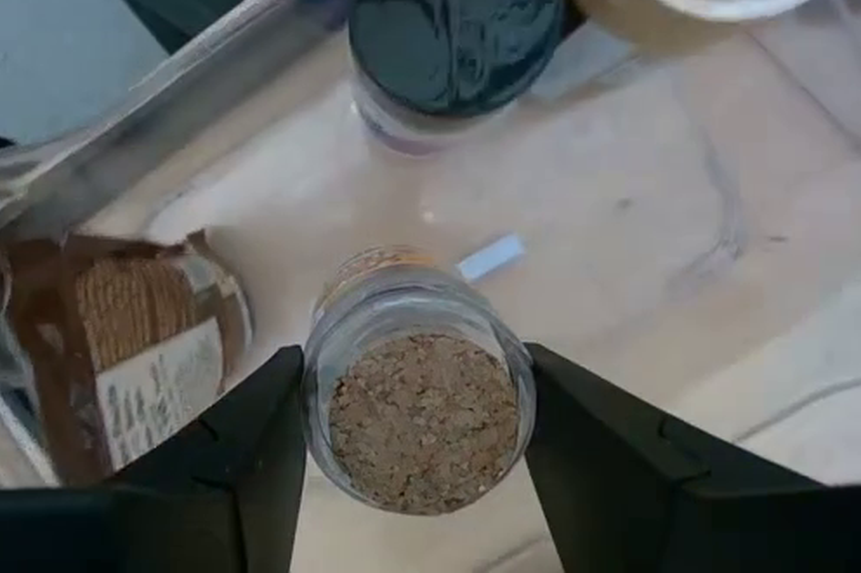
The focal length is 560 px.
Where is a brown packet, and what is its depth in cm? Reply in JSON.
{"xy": [125, 313], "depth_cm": 14.7}
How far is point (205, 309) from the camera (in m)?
0.193
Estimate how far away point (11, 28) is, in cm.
94.2
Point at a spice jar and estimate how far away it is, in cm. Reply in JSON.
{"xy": [417, 407], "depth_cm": 8.5}
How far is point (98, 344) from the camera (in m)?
0.135
